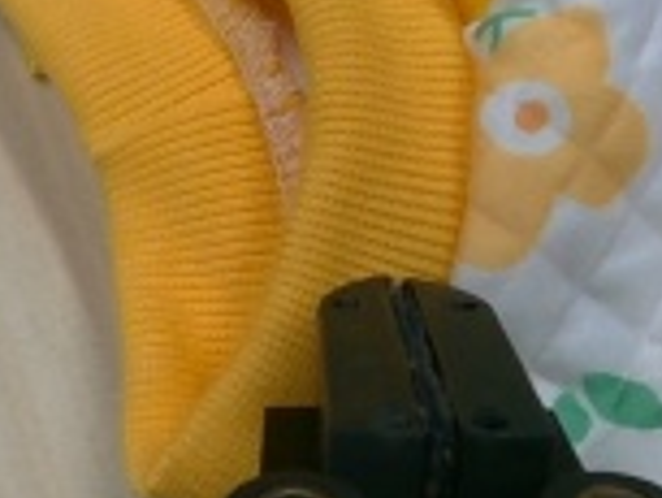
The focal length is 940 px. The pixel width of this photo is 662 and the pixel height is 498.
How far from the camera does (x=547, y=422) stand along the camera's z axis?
0.07 metres

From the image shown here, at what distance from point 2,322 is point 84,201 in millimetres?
22

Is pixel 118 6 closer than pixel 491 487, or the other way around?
pixel 491 487

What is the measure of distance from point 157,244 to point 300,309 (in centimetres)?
1.9

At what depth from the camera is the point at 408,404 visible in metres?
0.07

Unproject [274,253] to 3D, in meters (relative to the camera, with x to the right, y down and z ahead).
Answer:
(-0.006, 0.001, 0.101)

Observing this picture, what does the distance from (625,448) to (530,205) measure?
1.05 inches

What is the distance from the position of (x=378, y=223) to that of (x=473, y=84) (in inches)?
0.74

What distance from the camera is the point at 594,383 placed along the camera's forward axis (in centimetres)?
9.9

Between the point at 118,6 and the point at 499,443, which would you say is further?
the point at 118,6

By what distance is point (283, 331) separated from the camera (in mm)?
94

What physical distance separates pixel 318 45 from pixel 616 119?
0.03 metres

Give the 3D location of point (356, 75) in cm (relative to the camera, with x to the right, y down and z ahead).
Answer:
(0.3, -1.8, 9.8)

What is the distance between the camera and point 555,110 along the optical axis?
0.10 meters

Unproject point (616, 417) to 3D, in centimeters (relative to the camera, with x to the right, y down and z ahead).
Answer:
(3.0, 1.8, 9.8)

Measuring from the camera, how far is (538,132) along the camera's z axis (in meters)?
0.10

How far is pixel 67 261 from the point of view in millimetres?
135

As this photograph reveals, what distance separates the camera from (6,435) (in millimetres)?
122

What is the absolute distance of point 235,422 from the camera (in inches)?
3.66
